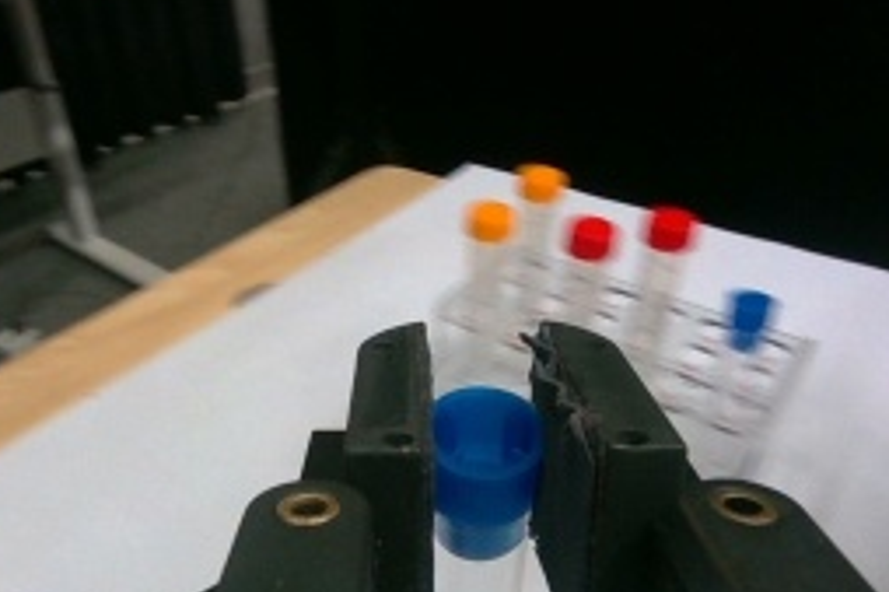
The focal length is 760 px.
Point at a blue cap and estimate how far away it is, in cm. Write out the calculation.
Location: (481, 453)
Endpoints: (488, 387), (488, 558)
Span in the image = 558 − 387 = 171 px
Actual span ≈ 2.2 cm
Depth = focal length × actual span / span in the image = 760 × 2.2 / 171 = 9.8 cm
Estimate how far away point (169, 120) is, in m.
2.36
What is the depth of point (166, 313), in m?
0.52
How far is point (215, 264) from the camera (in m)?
0.57
